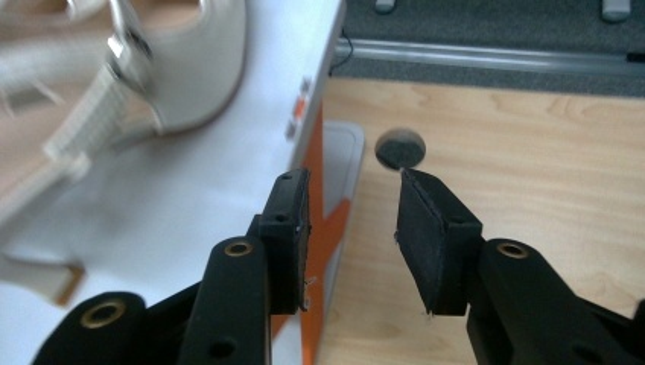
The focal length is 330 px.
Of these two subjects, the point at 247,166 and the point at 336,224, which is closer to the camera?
the point at 247,166

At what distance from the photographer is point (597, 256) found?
0.259 m

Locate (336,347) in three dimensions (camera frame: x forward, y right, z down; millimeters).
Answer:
(267, 12, 134)

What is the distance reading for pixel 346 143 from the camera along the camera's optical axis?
33.8cm

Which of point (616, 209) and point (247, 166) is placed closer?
point (247, 166)

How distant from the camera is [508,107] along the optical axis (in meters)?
0.327

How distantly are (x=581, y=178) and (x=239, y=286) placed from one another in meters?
0.331

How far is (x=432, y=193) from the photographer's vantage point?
0.087 meters

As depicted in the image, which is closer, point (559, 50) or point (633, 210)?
point (633, 210)

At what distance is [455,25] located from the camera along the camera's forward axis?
1.170 meters

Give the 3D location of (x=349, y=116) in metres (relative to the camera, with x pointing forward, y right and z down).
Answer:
(0.358, 0.029, -0.071)

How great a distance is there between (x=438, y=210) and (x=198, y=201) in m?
0.112

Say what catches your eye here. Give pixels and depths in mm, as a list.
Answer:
- sandals (114, 84): 102 mm
- rack (228, 198): 150 mm
- desk (531, 152): 303 mm

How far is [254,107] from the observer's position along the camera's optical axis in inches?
6.48

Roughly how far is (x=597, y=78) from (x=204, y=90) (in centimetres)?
122.6

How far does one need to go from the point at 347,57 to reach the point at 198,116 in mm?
1135

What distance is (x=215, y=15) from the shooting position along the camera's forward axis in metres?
0.148

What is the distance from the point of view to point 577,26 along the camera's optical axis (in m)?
1.068
